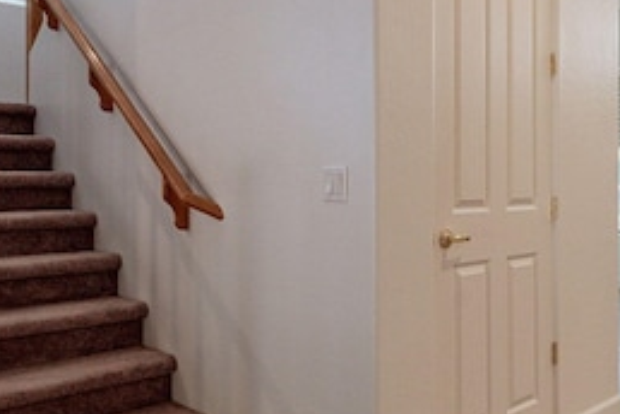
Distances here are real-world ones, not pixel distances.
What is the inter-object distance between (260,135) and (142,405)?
4.06ft

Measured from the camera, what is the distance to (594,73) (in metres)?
3.13

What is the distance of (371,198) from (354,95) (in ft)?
1.07

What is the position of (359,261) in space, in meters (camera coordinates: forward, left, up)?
(2.30, -0.16, -0.16)

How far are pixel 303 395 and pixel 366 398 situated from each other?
0.32 meters

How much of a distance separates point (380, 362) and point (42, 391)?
131cm

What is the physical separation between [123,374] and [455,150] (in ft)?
5.15

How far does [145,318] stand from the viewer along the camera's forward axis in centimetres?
342

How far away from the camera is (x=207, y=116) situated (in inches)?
119

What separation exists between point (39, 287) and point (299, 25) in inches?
67.5

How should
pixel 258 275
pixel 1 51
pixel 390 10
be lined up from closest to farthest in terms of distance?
1. pixel 390 10
2. pixel 258 275
3. pixel 1 51

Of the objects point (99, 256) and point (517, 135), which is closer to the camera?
point (517, 135)

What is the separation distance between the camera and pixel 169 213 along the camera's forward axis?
10.7 feet

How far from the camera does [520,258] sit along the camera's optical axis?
279cm

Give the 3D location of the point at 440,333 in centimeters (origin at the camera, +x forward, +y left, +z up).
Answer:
(249, -45, -42)

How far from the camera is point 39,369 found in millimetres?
3115

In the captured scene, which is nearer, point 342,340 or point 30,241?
point 342,340

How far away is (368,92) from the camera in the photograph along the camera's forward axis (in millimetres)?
2248

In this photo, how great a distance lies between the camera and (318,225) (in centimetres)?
246

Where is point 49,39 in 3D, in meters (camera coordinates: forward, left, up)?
(4.50, 1.42, 0.95)

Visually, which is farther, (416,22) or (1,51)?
(1,51)

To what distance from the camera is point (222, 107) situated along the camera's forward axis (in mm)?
2926

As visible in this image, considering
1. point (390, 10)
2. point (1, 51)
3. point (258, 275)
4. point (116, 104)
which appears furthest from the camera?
point (1, 51)
